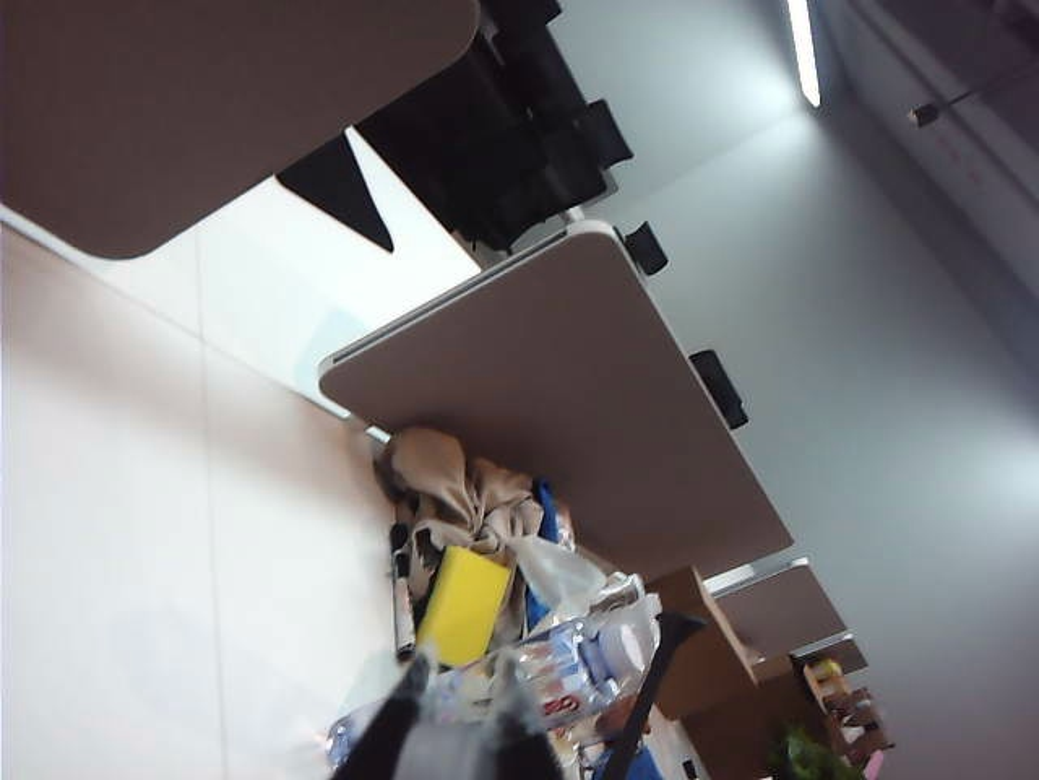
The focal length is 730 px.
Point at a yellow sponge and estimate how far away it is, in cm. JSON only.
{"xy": [471, 585], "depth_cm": 70.7}
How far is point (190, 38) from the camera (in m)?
0.41
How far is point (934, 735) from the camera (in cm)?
413.5
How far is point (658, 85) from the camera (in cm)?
557.0
